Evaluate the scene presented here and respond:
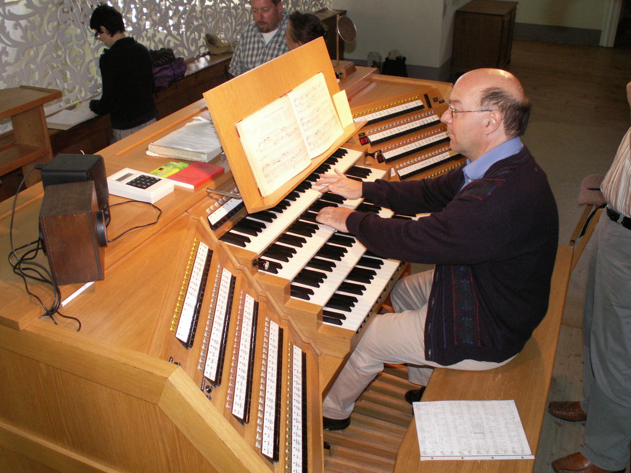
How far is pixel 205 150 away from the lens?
2.66 m

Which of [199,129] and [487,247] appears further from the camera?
[199,129]

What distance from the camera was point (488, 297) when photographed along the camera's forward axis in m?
2.12

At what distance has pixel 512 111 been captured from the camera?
2.09m

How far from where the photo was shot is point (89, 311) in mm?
1771

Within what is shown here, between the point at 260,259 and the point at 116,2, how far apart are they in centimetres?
381

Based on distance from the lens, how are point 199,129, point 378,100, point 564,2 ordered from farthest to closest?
point 564,2 → point 378,100 → point 199,129

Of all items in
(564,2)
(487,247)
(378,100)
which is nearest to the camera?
(487,247)

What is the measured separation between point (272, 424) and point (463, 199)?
3.46ft

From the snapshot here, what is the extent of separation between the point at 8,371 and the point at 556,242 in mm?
2008

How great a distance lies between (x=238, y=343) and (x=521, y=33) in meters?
11.1

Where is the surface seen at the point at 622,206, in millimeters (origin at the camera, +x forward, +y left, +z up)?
(2338, -1317, 131)

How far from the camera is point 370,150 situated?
11.5 feet

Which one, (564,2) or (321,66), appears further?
(564,2)

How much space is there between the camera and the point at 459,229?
199cm

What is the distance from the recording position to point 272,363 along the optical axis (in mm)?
2016

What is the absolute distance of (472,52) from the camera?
8359mm

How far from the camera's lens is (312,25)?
394 cm

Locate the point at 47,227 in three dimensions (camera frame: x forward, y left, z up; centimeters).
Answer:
(172, 85, 3)

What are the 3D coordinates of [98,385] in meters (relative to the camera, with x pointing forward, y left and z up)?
(1.59, 0.63, -0.44)

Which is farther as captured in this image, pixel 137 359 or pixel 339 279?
pixel 339 279

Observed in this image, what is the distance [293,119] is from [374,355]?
1.18 metres

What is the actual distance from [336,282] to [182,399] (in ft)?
3.52
